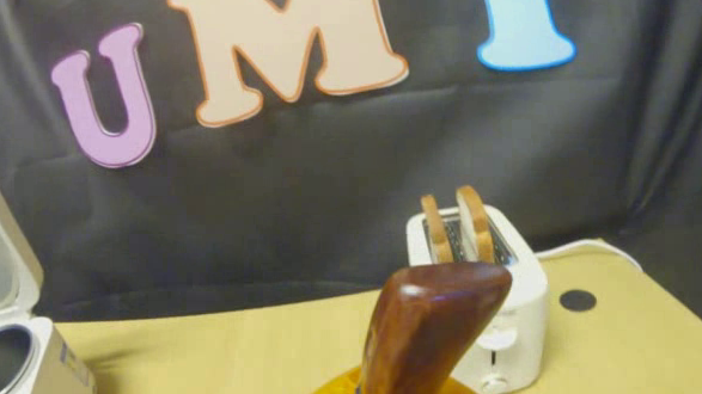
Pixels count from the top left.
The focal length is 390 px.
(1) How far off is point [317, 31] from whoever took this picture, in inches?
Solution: 23.5 in.
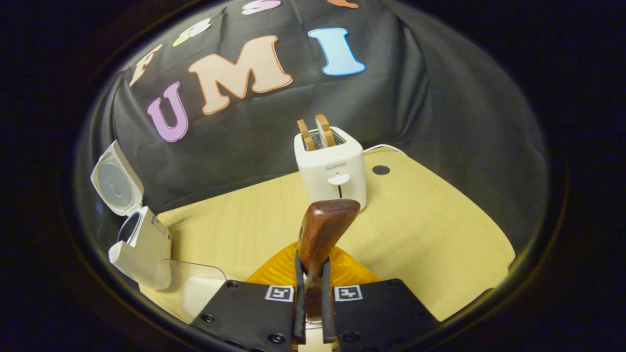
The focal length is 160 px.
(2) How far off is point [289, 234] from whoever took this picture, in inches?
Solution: 13.1 in.
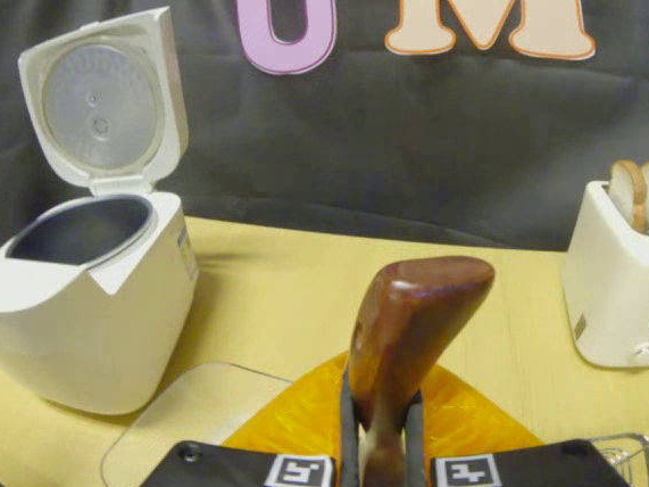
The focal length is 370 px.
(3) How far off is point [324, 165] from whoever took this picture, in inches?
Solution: 27.7 in.
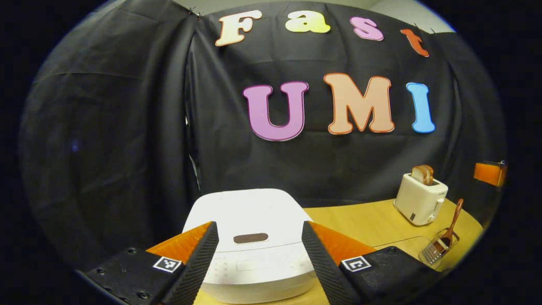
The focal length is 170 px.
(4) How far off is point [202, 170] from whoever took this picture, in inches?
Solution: 31.1 in.
